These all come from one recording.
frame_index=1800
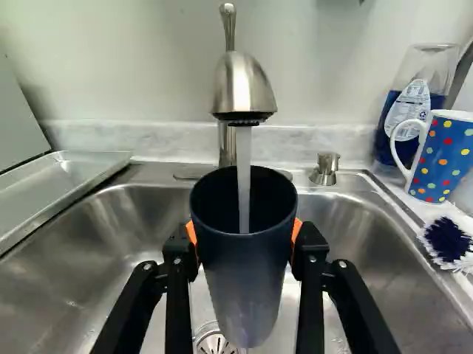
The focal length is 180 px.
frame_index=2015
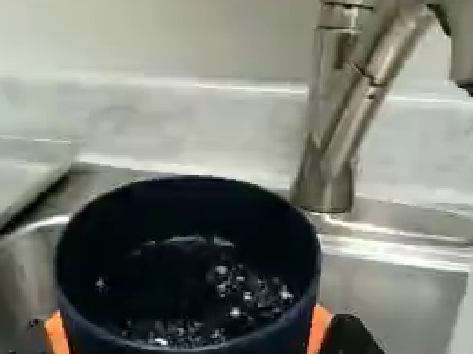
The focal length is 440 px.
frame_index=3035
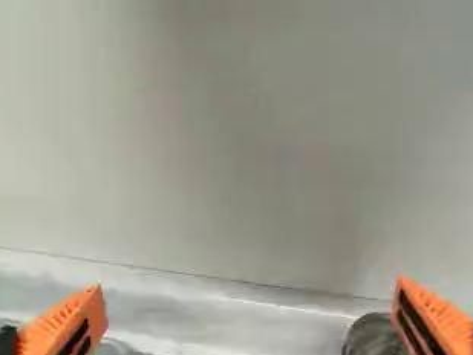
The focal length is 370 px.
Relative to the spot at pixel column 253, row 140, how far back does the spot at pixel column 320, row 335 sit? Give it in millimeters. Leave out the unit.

79

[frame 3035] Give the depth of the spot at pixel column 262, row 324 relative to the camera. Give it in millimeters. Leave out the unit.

387

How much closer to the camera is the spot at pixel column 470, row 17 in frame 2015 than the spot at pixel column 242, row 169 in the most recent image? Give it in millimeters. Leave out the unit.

150

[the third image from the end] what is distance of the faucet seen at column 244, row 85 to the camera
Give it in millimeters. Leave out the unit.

119

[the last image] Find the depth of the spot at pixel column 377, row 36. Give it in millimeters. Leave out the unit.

235

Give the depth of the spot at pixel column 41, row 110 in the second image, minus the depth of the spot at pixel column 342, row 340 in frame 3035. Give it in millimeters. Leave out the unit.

121

